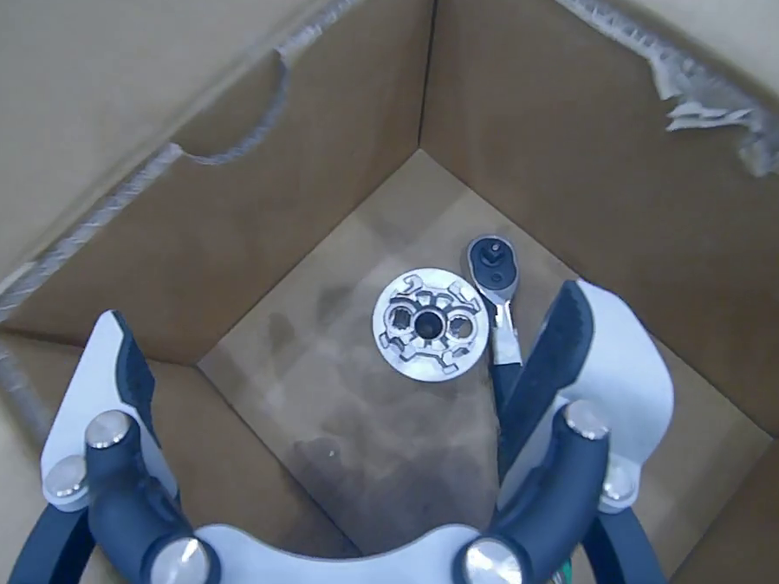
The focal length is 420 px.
Which vertical direction in the frame gets the round metal disc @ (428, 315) over to the cardboard box @ (197, 74)?
up
The round metal disc is where the cardboard box @ (197, 74) has to end up. Which way does it move, left or right?
right
If someone dragged the cardboard box @ (197, 74) to the round metal disc, would that drag bring the object closer to the camera or farther from it?
farther
